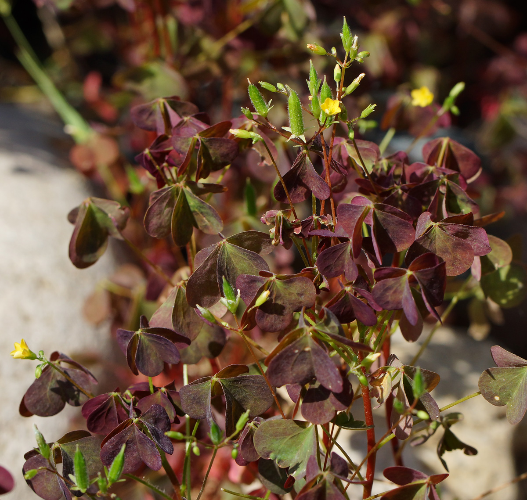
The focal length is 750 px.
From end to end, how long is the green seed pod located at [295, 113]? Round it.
1 centimeter

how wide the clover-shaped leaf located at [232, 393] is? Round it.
2 centimeters

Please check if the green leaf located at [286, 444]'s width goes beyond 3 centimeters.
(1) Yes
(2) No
2

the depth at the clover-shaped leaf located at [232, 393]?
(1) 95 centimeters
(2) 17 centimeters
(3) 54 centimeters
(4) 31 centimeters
2

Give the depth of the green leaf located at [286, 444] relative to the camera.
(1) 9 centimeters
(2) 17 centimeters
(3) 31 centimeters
2

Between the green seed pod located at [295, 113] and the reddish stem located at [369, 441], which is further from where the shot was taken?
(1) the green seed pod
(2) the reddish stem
2

